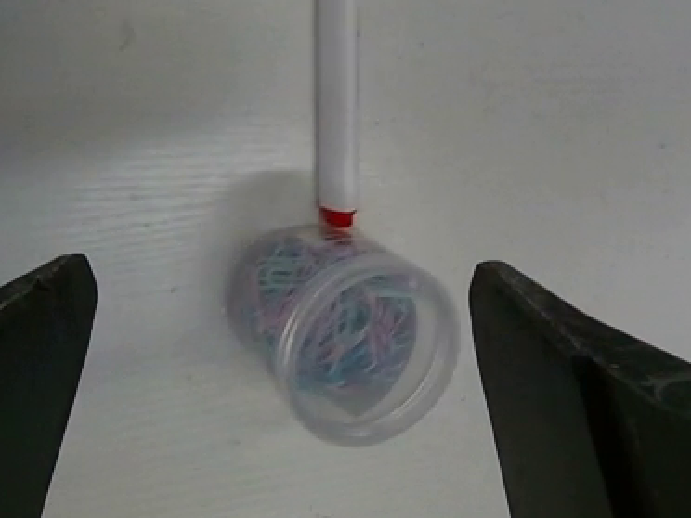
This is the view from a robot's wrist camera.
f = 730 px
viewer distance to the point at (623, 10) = 10.7 inches.
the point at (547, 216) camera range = 11.6 inches.
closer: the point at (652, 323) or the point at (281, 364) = The point at (281, 364).
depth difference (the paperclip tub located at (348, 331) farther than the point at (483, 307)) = 3.5 inches.
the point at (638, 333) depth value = 13.3 inches.
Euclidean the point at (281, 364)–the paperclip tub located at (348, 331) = 1.0 inches.
